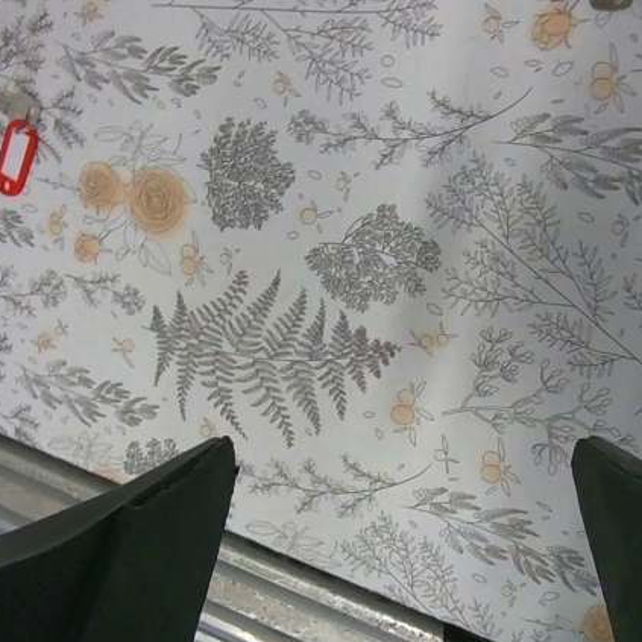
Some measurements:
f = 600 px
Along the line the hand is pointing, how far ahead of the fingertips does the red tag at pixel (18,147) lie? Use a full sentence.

Along the tool axis, the red tag at pixel (18,147) sits beyond the tool tip by 26.2 cm.

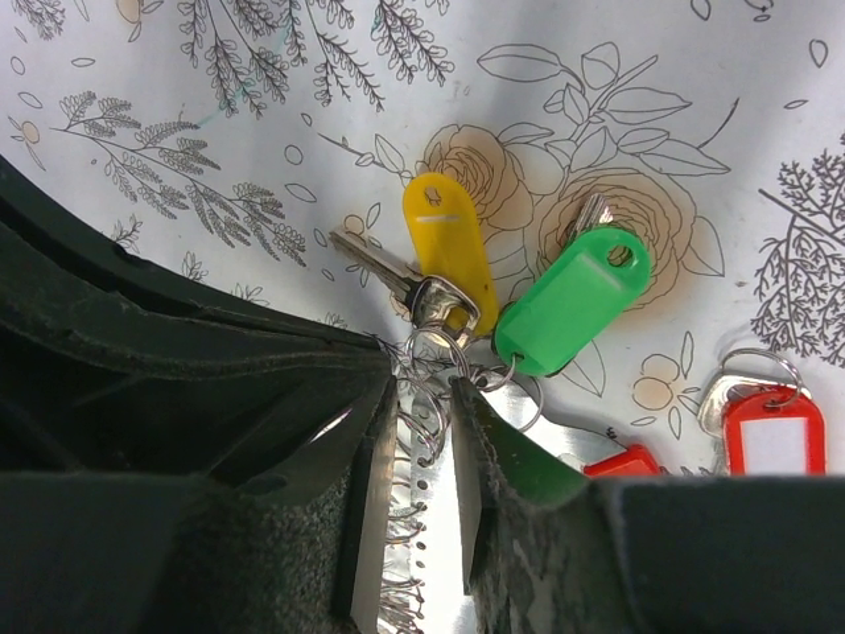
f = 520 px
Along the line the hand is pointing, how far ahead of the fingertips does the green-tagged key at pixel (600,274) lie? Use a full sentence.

Along the tool axis, the green-tagged key at pixel (600,274) sits beyond the tool tip by 1.2 cm.

